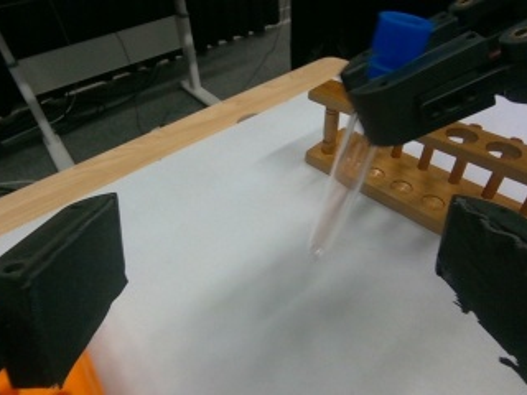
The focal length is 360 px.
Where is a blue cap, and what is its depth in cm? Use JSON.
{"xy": [402, 28], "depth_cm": 10.4}
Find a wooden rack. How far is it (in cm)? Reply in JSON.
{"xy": [407, 185], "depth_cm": 33.6}
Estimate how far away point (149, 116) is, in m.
1.786
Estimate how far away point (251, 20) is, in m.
2.419
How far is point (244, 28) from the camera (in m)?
2.417
